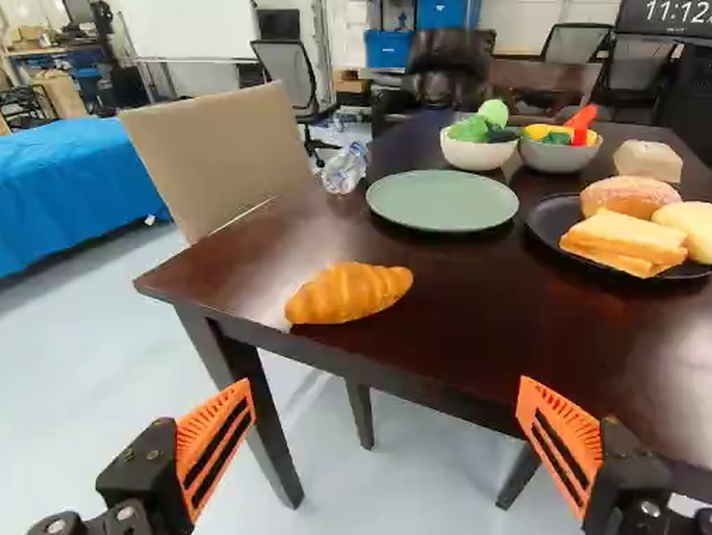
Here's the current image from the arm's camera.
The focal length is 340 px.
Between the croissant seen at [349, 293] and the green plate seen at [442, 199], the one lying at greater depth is the green plate.
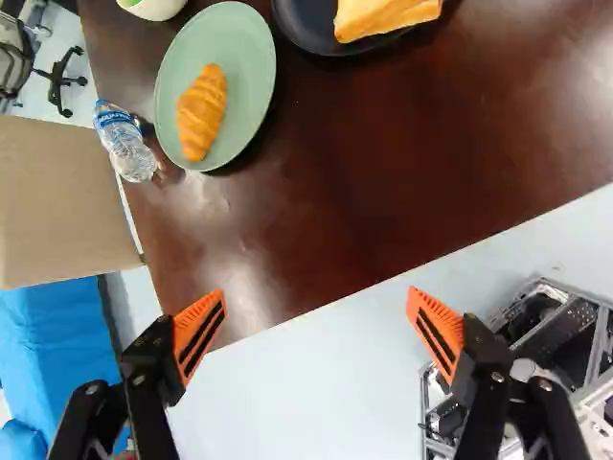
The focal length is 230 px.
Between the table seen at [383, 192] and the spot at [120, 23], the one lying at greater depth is the spot at [120, 23].
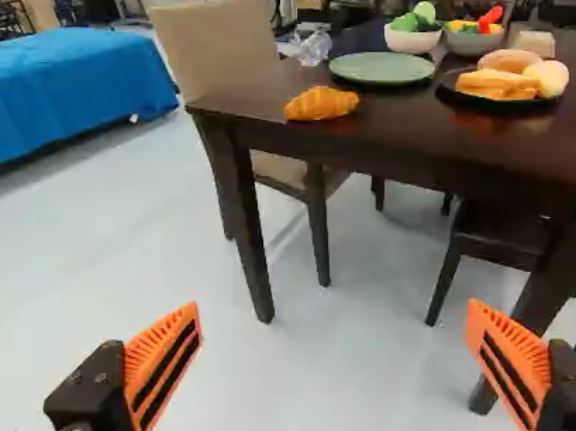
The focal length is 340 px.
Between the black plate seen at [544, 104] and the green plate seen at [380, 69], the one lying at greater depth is the green plate.
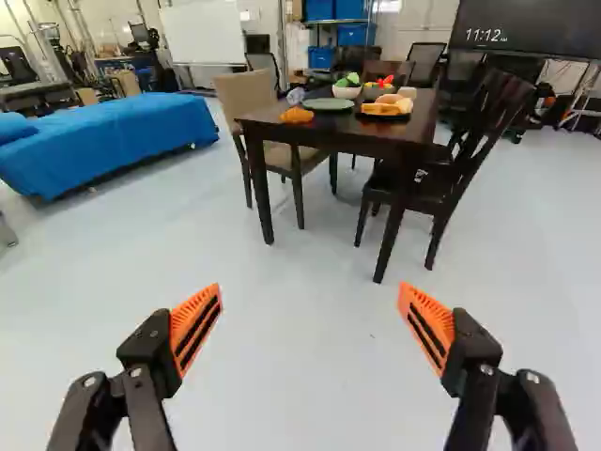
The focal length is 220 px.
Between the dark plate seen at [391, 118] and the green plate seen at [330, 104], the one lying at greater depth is the green plate.
